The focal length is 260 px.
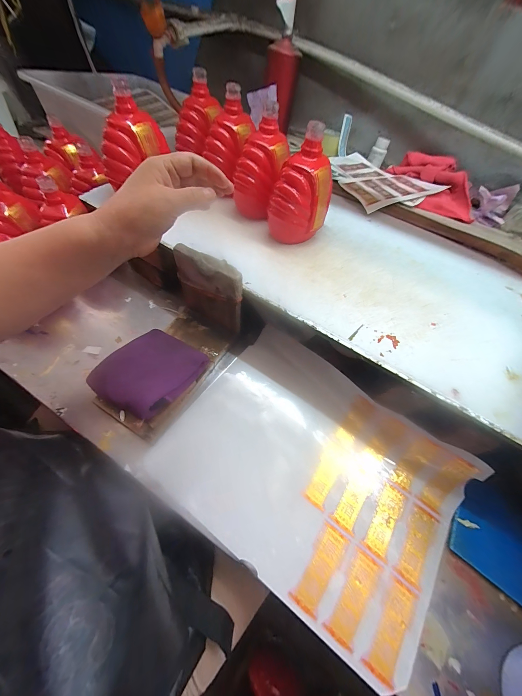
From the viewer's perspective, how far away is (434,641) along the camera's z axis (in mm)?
305

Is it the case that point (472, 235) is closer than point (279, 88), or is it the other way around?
point (472, 235)

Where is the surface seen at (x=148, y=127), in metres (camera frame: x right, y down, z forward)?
(-0.183, -0.358, 0.427)

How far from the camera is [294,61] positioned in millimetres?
611

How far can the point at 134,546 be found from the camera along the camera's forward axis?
22.9 cm

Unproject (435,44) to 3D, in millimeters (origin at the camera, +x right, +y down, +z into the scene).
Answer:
(355, -617, 535)

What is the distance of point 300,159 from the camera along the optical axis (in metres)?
0.406

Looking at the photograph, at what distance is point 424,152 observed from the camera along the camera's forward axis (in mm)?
652

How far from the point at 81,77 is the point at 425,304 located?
3.311 feet

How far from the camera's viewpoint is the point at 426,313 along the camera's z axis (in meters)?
0.411

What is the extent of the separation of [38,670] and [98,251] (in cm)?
31.9

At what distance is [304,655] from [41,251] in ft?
3.509

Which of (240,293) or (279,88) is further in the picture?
(279,88)

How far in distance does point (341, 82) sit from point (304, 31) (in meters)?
0.159

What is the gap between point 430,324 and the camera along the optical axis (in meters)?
0.400

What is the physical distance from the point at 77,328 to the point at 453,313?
2.140 feet

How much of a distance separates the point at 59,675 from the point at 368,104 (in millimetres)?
994

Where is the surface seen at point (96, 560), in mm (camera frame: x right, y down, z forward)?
(-129, 167, 206)

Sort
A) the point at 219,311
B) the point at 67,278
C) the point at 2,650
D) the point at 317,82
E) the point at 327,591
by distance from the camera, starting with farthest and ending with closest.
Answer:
the point at 317,82 > the point at 219,311 > the point at 327,591 > the point at 67,278 > the point at 2,650

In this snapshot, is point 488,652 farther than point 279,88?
No

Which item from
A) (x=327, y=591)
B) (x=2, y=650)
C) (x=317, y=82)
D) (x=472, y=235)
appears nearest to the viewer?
(x=2, y=650)

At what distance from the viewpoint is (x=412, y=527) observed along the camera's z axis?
1.202ft

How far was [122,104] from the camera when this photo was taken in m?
0.400
